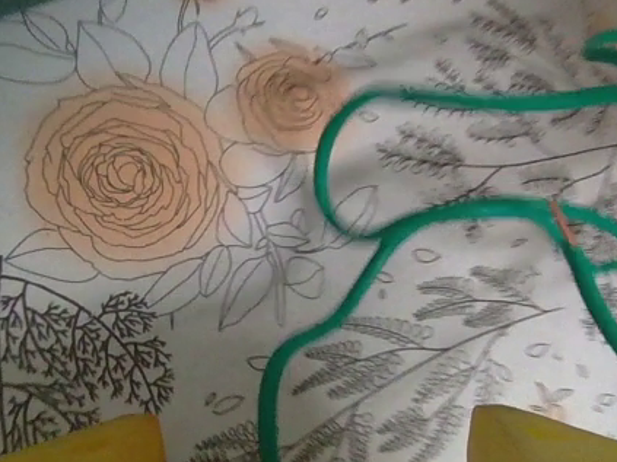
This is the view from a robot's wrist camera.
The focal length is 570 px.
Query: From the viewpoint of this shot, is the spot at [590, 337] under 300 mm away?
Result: yep
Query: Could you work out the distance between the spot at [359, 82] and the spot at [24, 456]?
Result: About 10.8 cm.
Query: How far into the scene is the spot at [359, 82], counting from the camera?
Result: Depth: 14.2 cm.
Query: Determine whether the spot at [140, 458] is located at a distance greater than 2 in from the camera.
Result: yep
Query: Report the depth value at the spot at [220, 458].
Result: Roughly 10.5 cm.
